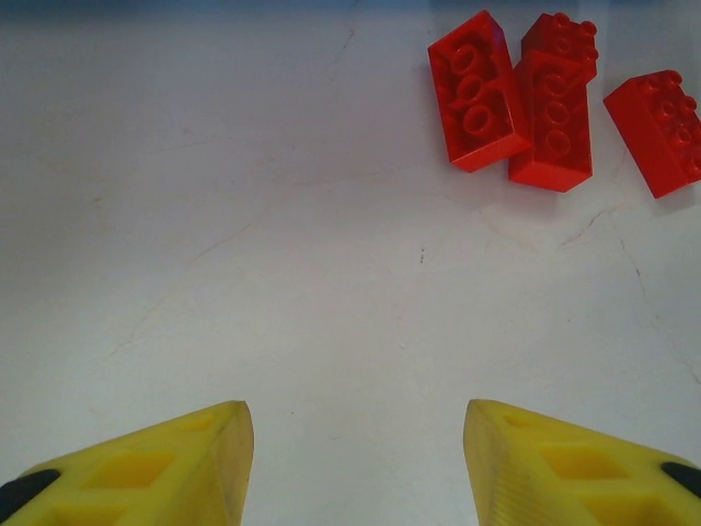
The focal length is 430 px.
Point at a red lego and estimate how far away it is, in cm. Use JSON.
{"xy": [485, 128], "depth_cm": 18.8}
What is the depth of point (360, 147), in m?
0.200
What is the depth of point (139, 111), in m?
0.181
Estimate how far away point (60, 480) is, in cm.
6.2
